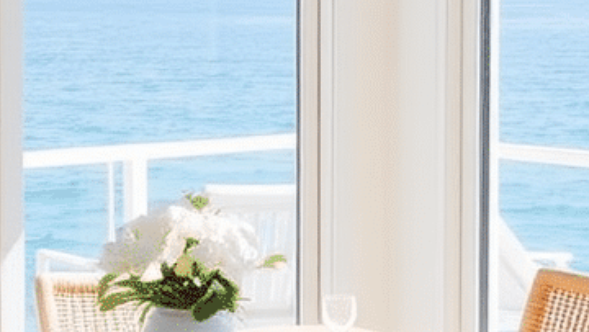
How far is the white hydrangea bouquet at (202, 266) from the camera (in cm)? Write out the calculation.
Endpoints: (100, 258), (284, 258)
True size ≈ 34.3 cm
Apparent size = 284 − 100 = 184 px
Focal length ≈ 2100 px
Distance = focal length × true size / apparent size = 2100 × 34.3 / 184 = 391.5 cm
